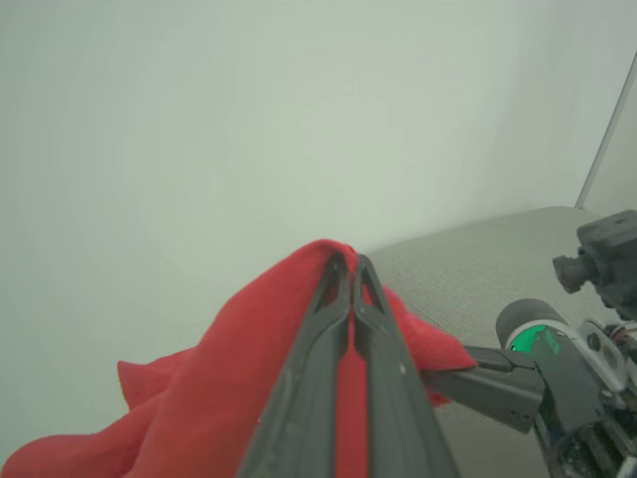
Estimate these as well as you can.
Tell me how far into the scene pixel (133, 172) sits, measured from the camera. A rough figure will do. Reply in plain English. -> Maybe 43 centimetres.
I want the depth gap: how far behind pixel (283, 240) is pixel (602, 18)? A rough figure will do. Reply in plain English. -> Just about 25 centimetres.
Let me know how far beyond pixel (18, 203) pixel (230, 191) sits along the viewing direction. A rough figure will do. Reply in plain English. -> Around 14 centimetres, I think.
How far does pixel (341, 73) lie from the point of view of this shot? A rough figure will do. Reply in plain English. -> Pixel (341, 73) sits about 53 centimetres away.
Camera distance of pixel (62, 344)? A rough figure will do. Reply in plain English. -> That's 46 centimetres.
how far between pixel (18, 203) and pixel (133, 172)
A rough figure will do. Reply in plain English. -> ~12 centimetres
